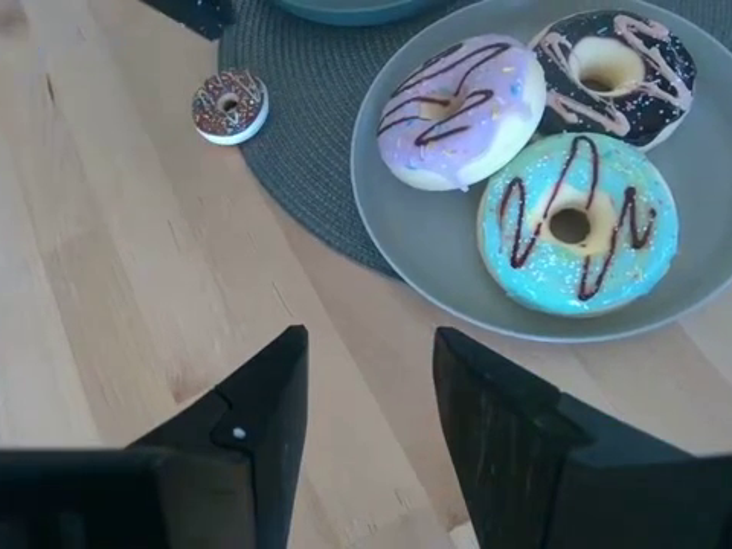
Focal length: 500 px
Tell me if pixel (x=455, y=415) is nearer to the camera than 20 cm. yes
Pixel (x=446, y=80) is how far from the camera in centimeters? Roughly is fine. Roughly 25 cm from the viewpoint.
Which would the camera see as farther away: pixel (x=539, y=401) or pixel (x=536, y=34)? Pixel (x=536, y=34) is more distant.
